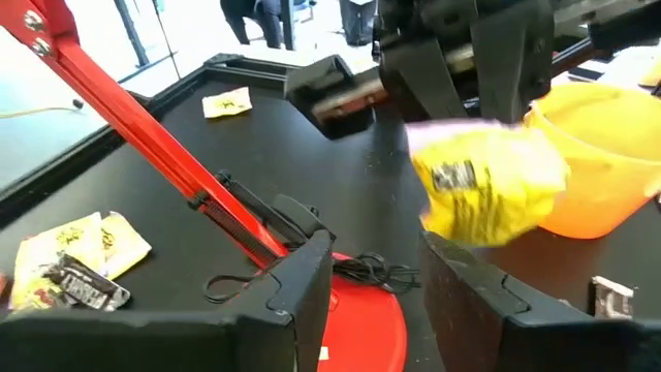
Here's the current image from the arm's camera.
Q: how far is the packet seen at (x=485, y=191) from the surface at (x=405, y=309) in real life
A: Approximately 9in.
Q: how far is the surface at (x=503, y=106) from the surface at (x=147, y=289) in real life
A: Approximately 13in.
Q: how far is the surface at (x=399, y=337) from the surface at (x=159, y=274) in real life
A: Approximately 9in.
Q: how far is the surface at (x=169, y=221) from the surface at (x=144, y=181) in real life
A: Approximately 4in.
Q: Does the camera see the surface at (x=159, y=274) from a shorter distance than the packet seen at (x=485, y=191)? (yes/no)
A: no
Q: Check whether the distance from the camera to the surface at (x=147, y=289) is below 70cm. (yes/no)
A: yes
